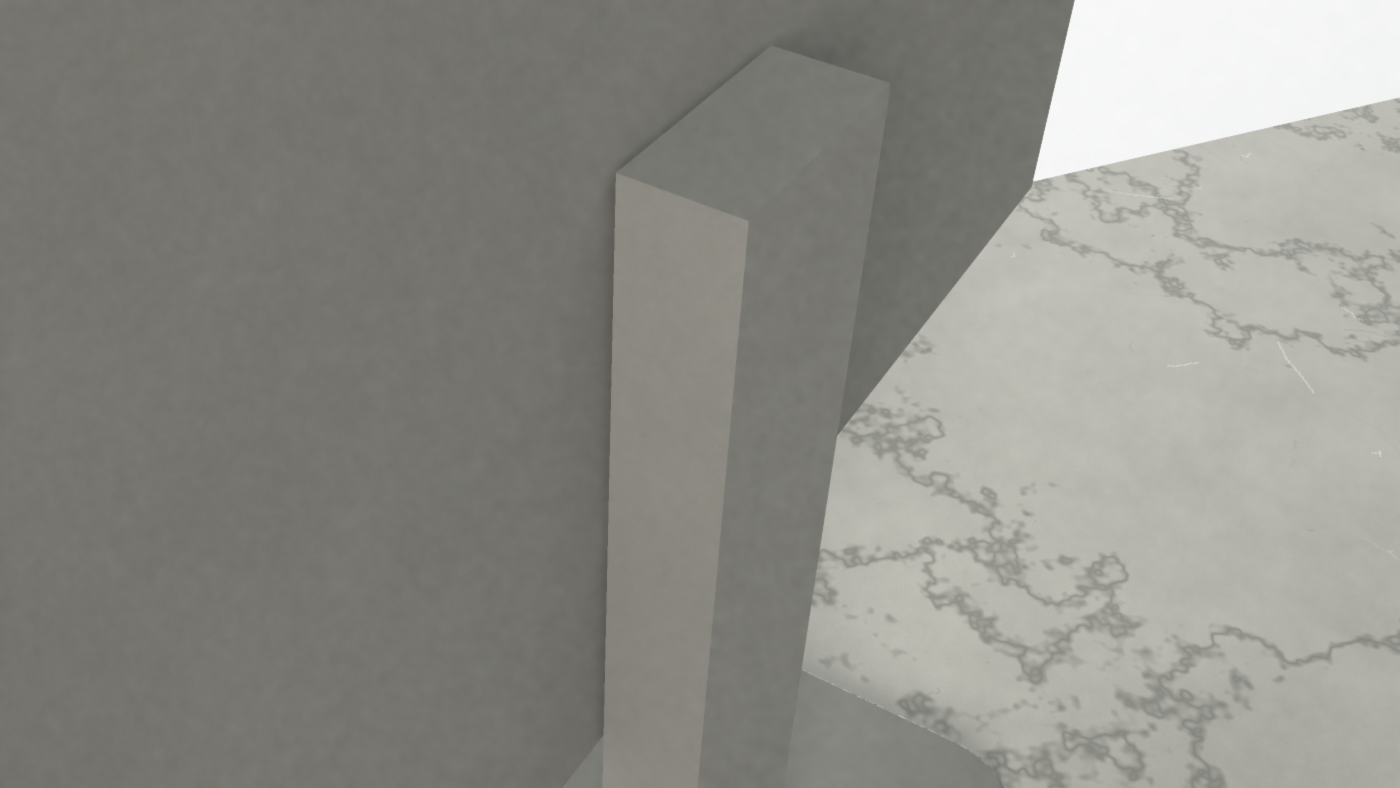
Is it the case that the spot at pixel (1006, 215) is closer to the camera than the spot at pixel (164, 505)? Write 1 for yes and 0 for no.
0
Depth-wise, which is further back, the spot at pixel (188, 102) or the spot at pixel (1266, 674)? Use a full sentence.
In this photo, of the spot at pixel (188, 102) and the spot at pixel (1266, 674), the more distant one is the spot at pixel (1266, 674).
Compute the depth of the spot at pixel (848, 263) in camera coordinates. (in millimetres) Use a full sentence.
The camera is separated from the spot at pixel (848, 263) by 295 mm.
